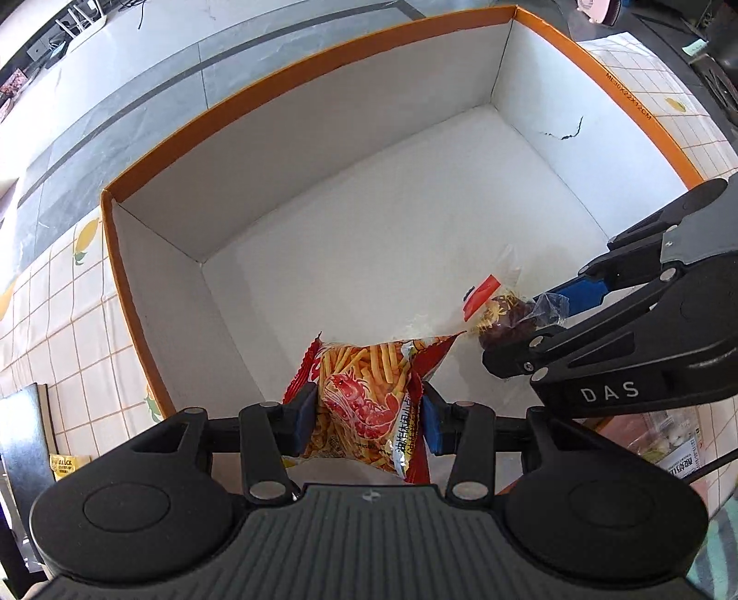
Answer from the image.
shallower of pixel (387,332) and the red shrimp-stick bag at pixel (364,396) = red shrimp-stick bag at pixel (364,396)
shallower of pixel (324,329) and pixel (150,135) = pixel (324,329)
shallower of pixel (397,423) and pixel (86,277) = pixel (397,423)
